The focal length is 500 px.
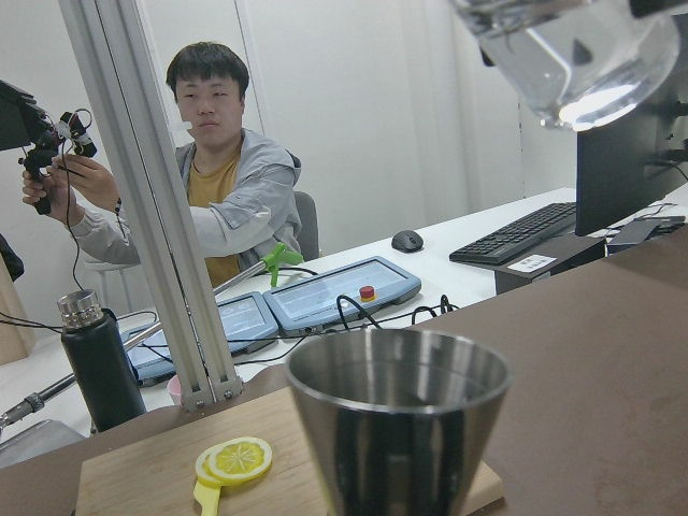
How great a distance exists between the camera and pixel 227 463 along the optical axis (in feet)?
1.45

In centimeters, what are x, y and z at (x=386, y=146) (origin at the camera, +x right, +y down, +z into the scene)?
(22.3, -60.9, 266.8)

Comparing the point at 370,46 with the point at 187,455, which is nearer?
the point at 187,455

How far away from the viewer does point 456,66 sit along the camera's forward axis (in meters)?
2.34

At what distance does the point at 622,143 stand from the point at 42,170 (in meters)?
1.11

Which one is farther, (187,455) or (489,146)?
(489,146)

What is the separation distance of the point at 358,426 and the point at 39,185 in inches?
44.05

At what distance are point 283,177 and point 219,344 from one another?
2.545 feet

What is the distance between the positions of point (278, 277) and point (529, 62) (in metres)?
1.07

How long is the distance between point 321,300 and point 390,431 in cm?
85.6

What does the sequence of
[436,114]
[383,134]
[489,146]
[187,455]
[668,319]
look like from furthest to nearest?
[383,134] → [436,114] → [489,146] → [668,319] → [187,455]

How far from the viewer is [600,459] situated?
1.353 feet

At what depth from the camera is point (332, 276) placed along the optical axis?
1128 mm

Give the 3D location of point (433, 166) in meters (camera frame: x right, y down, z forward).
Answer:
(0.472, -0.503, 2.649)

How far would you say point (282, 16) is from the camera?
2316 mm

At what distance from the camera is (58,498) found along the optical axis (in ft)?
1.58

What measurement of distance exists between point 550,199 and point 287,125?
1.40 m

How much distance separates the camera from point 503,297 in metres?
0.72

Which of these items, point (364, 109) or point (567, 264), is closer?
point (567, 264)

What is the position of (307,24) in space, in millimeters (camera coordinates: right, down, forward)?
(-174, -1122, 2368)

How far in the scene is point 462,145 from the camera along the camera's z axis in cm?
247.3

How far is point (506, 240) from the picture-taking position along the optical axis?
115.2cm

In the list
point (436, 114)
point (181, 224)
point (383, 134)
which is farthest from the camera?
point (383, 134)
